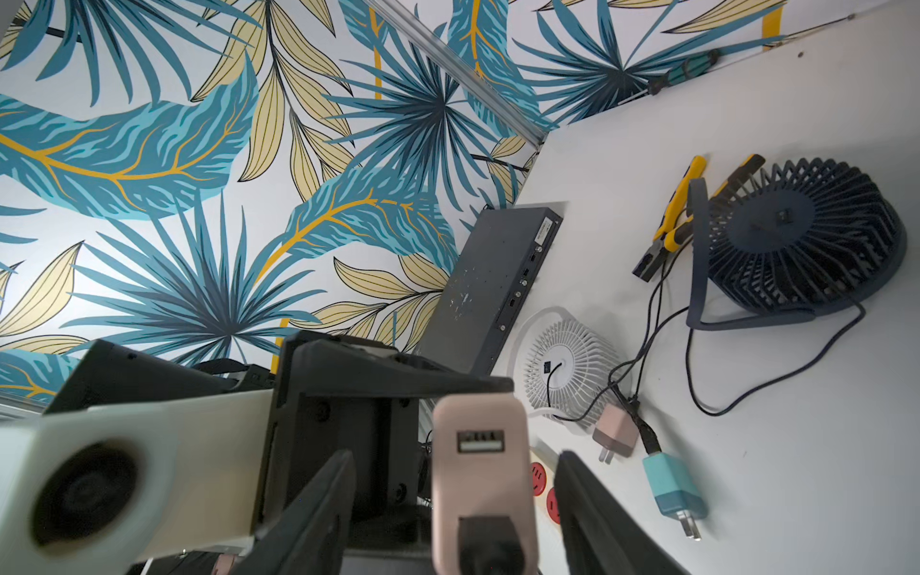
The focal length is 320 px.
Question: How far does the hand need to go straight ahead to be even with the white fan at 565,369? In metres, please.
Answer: About 0.266 m.

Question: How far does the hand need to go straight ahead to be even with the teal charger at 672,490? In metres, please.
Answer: About 0.123 m.

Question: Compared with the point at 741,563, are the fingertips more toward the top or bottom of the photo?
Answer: Top.

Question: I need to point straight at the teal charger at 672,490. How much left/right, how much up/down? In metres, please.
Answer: Right: 0.198 m, down: 0.201 m.

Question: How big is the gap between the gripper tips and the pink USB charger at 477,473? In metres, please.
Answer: About 0.017 m.

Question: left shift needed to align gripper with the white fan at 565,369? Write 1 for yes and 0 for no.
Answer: 0

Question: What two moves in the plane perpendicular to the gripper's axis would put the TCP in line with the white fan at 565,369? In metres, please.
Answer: Right: 0.143 m, down: 0.191 m.

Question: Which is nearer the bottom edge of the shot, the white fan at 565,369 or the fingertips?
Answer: The fingertips.

